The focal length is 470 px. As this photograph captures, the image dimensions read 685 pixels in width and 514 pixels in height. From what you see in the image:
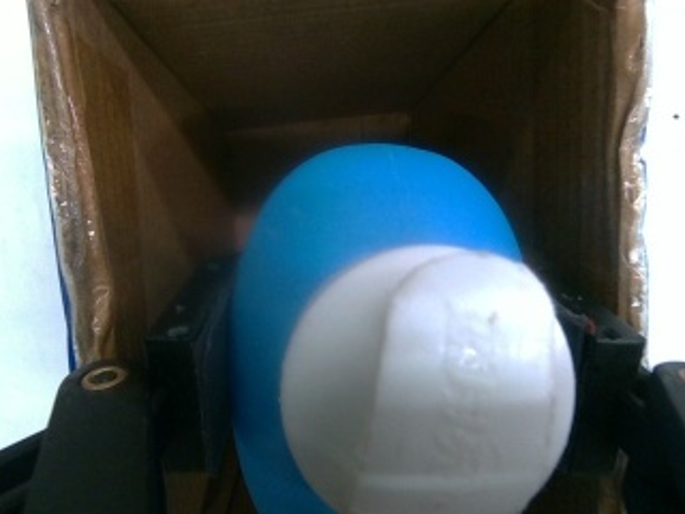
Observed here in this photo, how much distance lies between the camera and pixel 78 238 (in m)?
0.077

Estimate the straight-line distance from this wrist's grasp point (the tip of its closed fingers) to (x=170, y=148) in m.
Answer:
0.068

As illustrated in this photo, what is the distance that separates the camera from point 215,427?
2.94 inches

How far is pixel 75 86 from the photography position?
2.98 inches

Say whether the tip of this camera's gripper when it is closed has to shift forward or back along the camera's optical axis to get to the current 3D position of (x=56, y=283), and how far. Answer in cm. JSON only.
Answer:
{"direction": "forward", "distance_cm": 12.9}

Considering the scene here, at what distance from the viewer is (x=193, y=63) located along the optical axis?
12.8cm

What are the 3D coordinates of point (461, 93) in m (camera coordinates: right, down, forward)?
(0.039, -0.054, 0.154)

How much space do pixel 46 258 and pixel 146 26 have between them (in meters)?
0.188

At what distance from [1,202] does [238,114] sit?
0.480 feet

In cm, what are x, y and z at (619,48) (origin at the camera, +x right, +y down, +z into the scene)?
(4.8, -3.6, 8.2)

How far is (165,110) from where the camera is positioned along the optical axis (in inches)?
4.95

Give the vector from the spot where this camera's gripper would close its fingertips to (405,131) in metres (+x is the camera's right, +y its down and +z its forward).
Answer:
(0.026, -0.070, 0.121)

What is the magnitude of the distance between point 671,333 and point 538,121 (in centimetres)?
21.6

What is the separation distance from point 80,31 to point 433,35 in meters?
0.090

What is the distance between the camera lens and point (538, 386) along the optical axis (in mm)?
59

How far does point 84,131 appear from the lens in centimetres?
7.8

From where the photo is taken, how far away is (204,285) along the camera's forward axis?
0.085m

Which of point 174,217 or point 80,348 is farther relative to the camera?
point 174,217

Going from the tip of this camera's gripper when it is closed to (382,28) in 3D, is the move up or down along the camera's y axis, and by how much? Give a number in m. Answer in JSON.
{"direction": "up", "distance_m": 0.067}

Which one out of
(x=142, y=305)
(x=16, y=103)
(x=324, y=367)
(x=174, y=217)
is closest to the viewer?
(x=324, y=367)

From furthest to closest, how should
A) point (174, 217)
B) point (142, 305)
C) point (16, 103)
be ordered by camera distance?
1. point (16, 103)
2. point (174, 217)
3. point (142, 305)

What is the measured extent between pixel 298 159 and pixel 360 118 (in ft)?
0.123

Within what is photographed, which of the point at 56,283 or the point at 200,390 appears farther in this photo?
the point at 56,283

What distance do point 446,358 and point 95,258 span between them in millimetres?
61

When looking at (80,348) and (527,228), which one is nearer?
(80,348)

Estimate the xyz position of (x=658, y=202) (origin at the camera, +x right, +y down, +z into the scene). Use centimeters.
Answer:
(16.9, -2.9, 25.4)

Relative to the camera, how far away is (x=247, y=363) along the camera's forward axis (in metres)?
0.078
